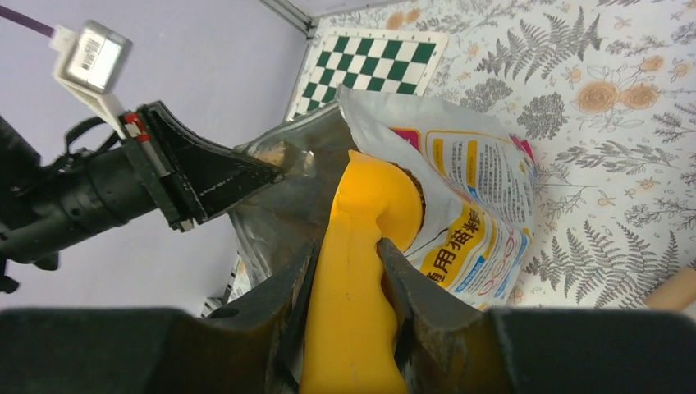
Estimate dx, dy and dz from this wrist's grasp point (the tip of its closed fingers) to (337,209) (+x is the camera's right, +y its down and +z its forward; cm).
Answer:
(-0.6, -1.4, 1.6)

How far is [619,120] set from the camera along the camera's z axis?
399mm

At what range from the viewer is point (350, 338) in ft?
0.266

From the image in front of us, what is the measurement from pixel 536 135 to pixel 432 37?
0.260 metres

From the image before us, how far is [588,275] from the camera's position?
1.266 feet

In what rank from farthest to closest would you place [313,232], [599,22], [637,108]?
1. [599,22]
2. [637,108]
3. [313,232]

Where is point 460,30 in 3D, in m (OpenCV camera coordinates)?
(0.175, -0.273, 0.566)

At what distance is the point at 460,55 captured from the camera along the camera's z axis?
1.821 feet

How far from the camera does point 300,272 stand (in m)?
0.103

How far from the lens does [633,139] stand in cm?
38.6

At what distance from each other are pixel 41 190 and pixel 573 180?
0.509 meters

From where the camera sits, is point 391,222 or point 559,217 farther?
point 559,217

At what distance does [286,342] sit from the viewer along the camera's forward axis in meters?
0.074

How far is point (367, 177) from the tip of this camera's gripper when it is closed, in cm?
4.0

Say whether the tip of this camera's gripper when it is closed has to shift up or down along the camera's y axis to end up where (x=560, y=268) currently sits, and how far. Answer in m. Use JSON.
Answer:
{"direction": "down", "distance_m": 0.060}

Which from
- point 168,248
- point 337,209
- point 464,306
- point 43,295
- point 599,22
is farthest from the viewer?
point 168,248

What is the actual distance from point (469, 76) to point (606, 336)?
22.23 inches

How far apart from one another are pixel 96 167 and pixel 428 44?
1.724 ft

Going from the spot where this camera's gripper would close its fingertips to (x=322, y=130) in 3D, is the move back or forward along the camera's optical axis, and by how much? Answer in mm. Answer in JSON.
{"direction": "forward", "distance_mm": 152}

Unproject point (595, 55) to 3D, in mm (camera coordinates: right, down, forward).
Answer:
(299, -178, 430)

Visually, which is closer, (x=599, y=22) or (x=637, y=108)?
(x=637, y=108)

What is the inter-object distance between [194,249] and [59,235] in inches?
23.64

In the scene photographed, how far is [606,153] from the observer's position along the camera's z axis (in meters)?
0.400

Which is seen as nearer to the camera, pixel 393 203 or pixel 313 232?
pixel 393 203

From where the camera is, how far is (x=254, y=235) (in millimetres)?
325

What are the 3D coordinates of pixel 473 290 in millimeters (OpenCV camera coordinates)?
(97, 72, 282)

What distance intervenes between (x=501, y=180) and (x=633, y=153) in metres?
0.193
